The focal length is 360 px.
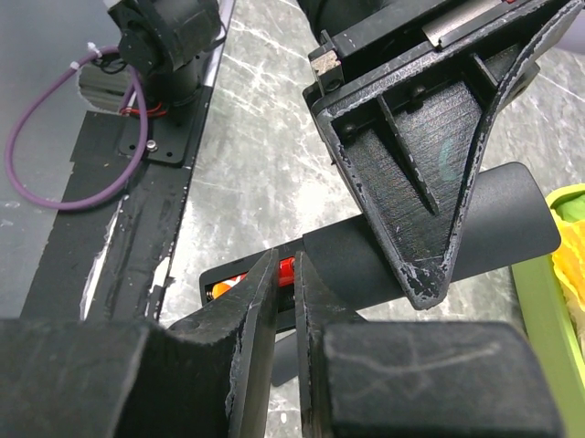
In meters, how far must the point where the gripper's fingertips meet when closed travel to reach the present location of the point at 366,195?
0.043

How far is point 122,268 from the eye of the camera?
1.171 ft

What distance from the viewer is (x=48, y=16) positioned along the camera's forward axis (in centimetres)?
43.4

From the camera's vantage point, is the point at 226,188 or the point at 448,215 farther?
the point at 226,188

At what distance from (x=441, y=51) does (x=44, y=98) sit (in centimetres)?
43.5

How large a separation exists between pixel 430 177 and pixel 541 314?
1.125ft

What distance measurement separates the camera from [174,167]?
40.3cm

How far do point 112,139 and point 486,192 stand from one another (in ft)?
1.273

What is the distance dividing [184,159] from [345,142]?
0.986 feet

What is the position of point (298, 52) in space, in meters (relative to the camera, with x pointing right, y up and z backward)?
(-0.001, 0.227, -0.494)

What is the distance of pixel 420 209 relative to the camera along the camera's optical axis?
0.137m

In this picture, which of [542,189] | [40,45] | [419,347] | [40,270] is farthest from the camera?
[542,189]

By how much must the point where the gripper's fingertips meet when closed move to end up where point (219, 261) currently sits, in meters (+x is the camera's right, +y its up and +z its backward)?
(-0.078, -0.029, -0.231)

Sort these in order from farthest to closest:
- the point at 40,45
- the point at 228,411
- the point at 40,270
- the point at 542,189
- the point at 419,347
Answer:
1. the point at 542,189
2. the point at 40,45
3. the point at 40,270
4. the point at 228,411
5. the point at 419,347

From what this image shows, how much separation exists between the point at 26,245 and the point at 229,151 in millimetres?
226

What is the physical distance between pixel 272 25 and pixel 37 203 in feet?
1.219

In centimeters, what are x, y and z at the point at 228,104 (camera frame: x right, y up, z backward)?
(-8.7, 14.0, -44.6)

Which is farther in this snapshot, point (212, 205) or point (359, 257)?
point (212, 205)

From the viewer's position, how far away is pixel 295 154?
1.443ft

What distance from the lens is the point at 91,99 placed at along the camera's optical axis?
407 millimetres

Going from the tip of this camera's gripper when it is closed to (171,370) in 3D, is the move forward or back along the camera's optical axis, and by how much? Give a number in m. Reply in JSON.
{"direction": "back", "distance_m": 0.106}

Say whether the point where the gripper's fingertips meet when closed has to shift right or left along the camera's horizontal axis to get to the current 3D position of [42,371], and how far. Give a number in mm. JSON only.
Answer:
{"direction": "left", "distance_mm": 17}

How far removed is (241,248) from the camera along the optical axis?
389 mm

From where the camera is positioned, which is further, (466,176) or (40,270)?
(40,270)

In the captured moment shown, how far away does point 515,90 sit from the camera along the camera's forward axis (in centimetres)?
16.5

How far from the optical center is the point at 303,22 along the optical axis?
1.688 ft

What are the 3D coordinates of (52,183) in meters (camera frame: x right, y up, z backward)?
(-0.256, 0.034, -0.369)
